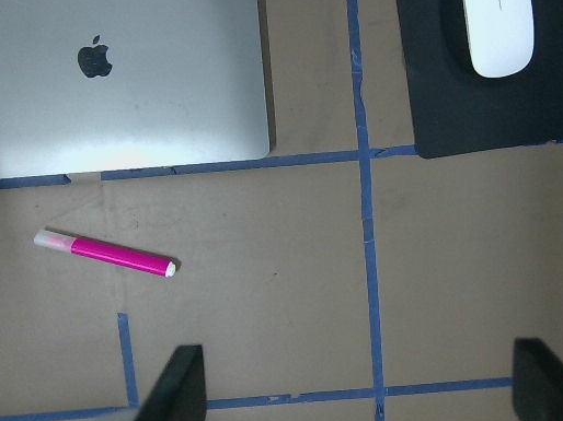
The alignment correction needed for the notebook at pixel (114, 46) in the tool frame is 198 millimeters left and 136 millimeters up.
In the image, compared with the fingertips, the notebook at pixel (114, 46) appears higher.
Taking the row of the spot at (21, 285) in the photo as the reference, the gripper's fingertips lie below it.
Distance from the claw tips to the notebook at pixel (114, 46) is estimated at 401 millimeters.
